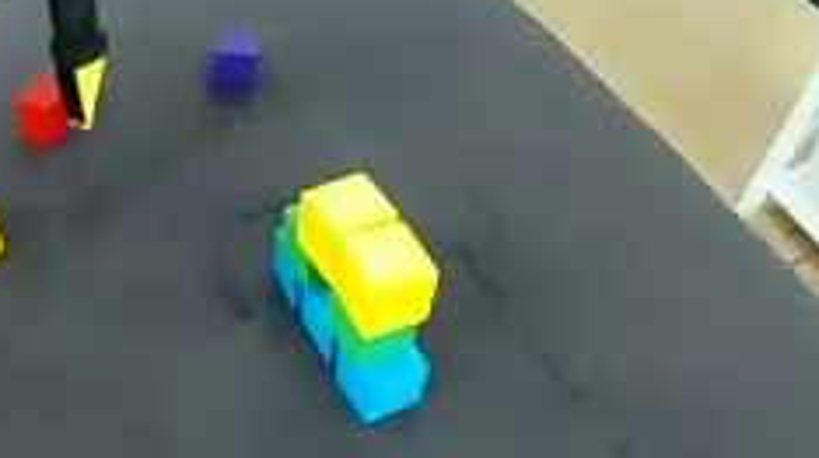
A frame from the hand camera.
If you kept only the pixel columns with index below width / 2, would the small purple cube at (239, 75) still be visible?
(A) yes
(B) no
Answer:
A
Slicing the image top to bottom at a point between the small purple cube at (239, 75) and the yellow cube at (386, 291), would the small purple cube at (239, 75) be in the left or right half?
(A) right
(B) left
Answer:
B
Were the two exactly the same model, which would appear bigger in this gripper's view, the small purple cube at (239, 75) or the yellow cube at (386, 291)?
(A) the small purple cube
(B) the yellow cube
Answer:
B
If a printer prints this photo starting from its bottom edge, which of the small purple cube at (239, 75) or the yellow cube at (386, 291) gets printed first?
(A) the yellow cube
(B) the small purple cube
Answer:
A
